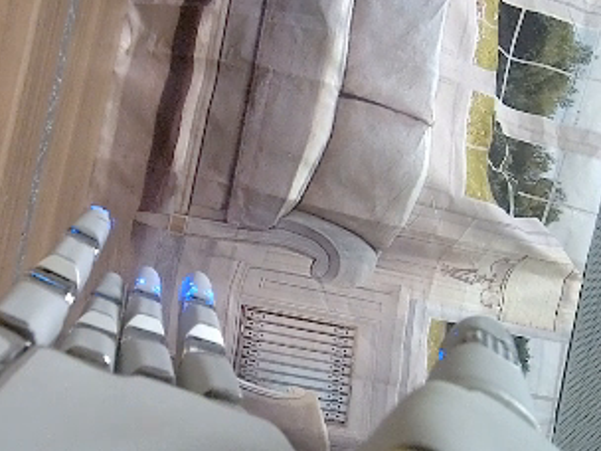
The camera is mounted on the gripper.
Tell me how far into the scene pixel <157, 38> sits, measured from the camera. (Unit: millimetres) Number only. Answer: 604
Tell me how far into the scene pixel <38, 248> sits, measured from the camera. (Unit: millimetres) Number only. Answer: 356
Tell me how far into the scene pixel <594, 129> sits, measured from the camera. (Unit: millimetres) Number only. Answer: 855
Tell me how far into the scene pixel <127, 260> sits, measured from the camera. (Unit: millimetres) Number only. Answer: 559
